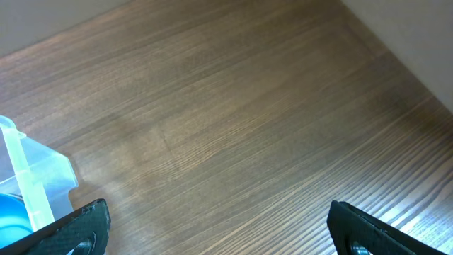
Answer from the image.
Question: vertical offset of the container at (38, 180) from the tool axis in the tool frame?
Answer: down: 97 mm

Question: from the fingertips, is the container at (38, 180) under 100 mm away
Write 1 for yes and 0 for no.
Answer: 0

